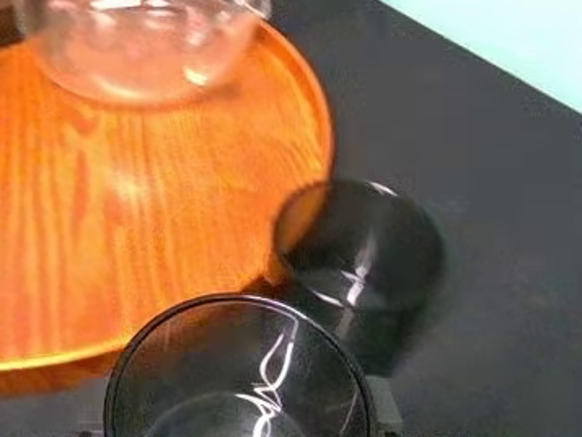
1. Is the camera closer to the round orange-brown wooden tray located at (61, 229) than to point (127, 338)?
No
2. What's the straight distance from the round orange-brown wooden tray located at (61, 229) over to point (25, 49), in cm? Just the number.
16.6
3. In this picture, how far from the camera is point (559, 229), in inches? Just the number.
13.5
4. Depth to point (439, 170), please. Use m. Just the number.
0.364
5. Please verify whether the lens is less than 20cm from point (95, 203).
No
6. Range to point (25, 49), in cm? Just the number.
39.9
